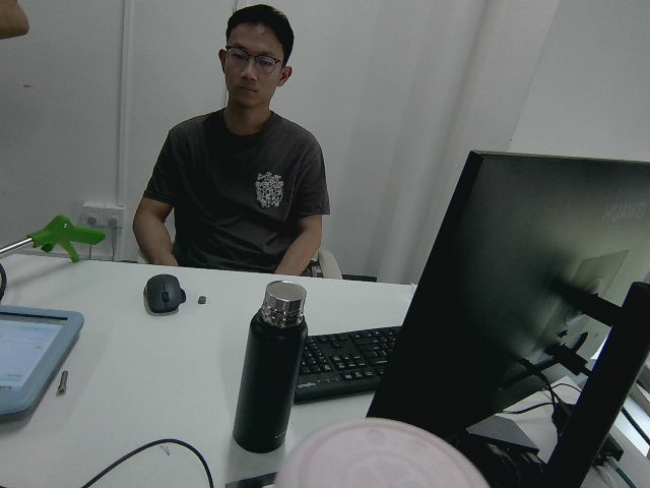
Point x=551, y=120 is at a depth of 5 ft.
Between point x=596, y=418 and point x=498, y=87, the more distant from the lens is point x=498, y=87.
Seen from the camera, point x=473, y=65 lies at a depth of 6 ft.
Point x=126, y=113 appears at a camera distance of 6 ft.
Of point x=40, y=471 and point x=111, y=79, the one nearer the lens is point x=40, y=471.
